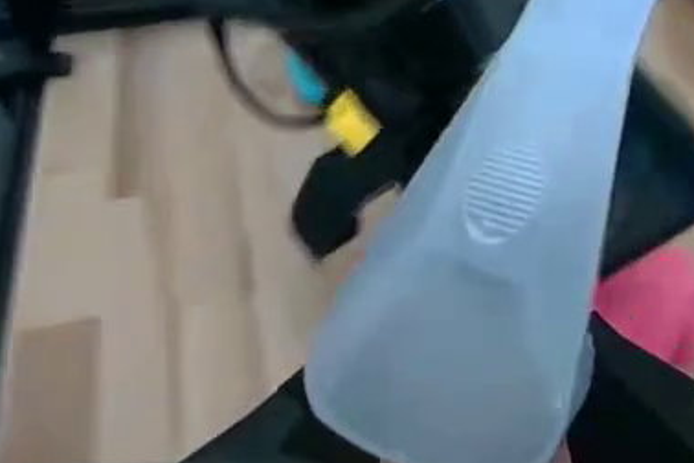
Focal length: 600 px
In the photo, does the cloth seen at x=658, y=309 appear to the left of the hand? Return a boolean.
False
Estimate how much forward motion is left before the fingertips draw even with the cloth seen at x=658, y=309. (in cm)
Around 20.7 cm
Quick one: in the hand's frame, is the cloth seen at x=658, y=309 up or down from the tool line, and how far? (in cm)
10.0 cm down
